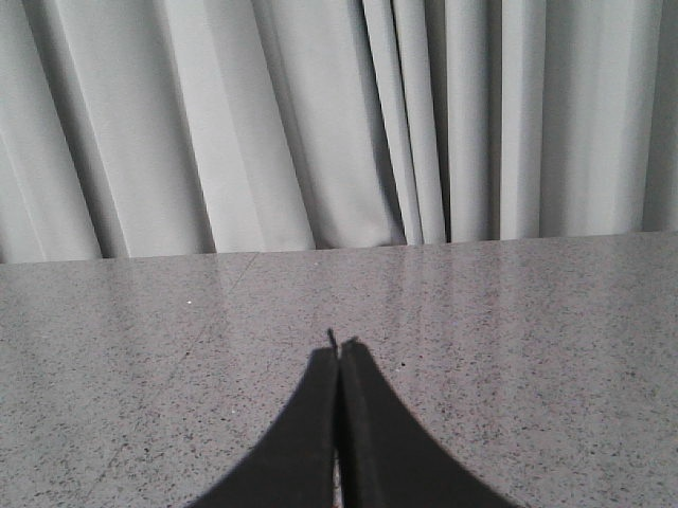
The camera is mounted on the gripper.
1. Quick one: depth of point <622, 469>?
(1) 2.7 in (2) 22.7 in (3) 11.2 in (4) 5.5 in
3
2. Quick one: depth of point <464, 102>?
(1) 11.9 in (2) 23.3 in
2
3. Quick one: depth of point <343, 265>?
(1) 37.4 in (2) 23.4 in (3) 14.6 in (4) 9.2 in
2
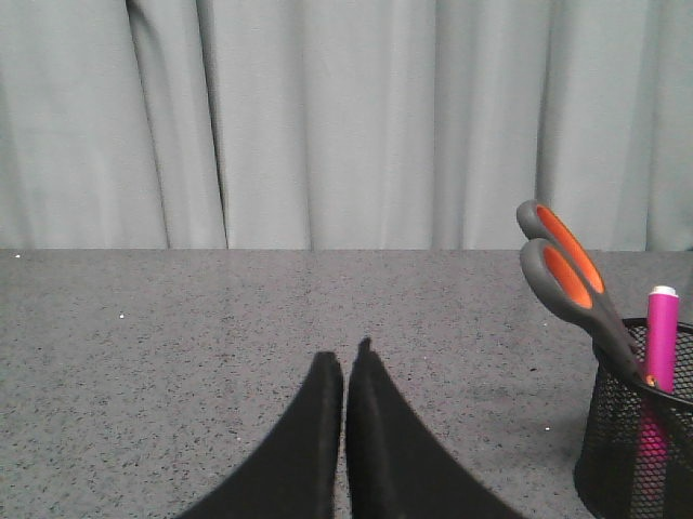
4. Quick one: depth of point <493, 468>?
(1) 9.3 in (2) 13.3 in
2
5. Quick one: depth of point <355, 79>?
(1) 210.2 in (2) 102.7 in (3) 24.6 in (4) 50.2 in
3
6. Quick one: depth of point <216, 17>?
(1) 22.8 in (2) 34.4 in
1
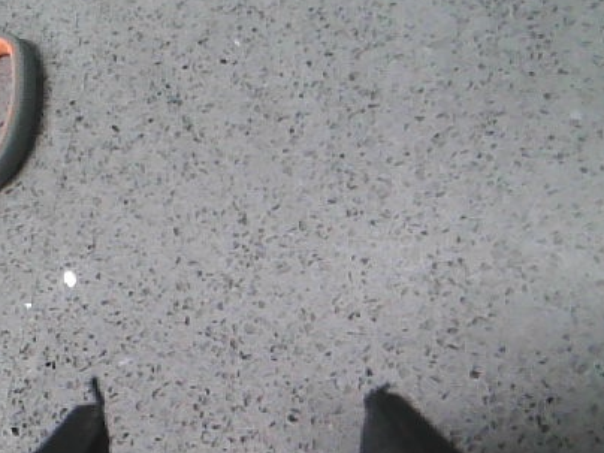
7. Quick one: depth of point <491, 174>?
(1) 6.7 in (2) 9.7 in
2
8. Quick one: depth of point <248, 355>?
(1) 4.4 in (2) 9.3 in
2
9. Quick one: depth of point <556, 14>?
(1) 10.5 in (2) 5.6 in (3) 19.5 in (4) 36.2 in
1
